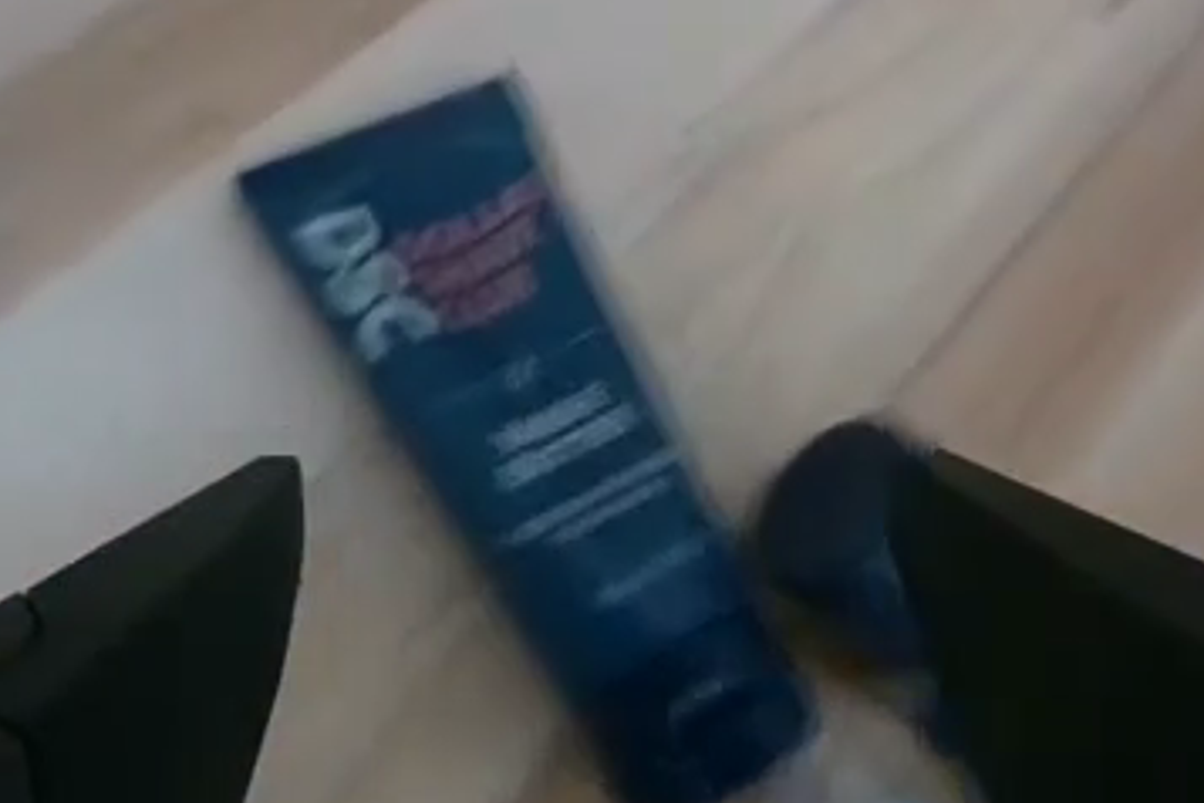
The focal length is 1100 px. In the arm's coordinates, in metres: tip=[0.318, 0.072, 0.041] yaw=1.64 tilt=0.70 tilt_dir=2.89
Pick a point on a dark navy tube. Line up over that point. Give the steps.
Dark navy tube: at (413, 217)
Where the gripper would land: (520, 518)
Error right in the image ≈ -0.015 m
Error up in the image ≈ 0.040 m
Image right, in the arm's axes = (cos(yaw), sin(yaw)) = (cos(1.64), sin(1.64)) = (-0.069, 0.998)
Image up, in the arm's axes = (-sin(yaw), cos(yaw)) = (-0.998, -0.069)
Move = error right × image right + error up × image up = -0.015 × (-0.069, 0.998) + 0.040 × (-0.998, -0.069) = (-0.039, -0.018) m
Target = tip + move = (0.318, 0.072) + (-0.039, -0.018) = (0.279, 0.054) m
Length of the move = √((-0.039)² + (-0.018)²) = 0.043 m
Lined up before the move (within 0.02 m)? 0.043 ≥ 0.02, so no
